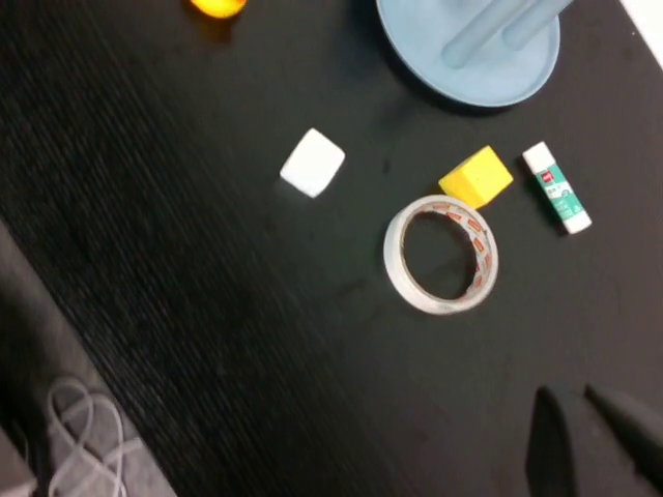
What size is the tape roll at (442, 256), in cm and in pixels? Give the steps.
Physical span ≈ 9.4 cm
Edges: (426, 196), (455, 312)
Span in the image = √((455 - 426)² + (312 - 196)²) = 120 px
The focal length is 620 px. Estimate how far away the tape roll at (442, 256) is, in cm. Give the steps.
Depth = focal length · physical span / span in the image = 620 · 9.4 / 120 = 48.6 cm
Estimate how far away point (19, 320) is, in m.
0.981
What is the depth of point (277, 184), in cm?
48.0
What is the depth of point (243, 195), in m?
0.469
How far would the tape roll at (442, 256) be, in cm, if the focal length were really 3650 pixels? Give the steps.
Depth = focal length · physical span / span in the image = 3650 · 9.4 / 120 = 285.9 cm
